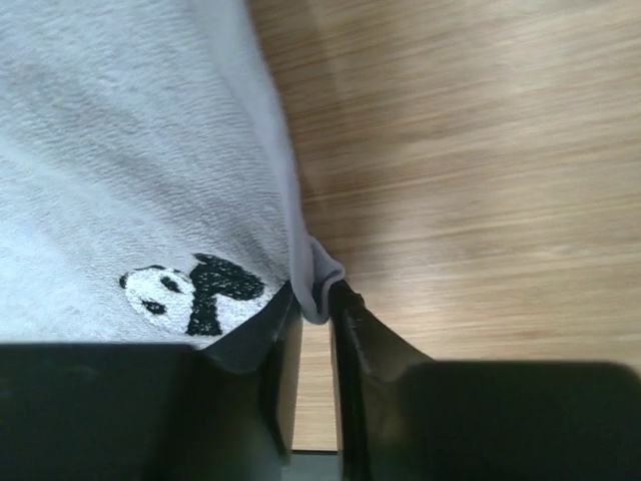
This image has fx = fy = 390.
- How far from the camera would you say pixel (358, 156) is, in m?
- It's 0.111 m away.
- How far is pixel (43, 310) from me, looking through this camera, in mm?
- The depth is 177 mm.
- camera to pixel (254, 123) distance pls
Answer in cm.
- Estimated at 10.6 cm.
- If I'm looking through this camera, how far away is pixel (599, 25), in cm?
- Pixel (599, 25) sits about 8.2 cm away.
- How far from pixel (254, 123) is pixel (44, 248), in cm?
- They're about 10.2 cm apart.
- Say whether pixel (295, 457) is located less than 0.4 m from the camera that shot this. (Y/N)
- Y.
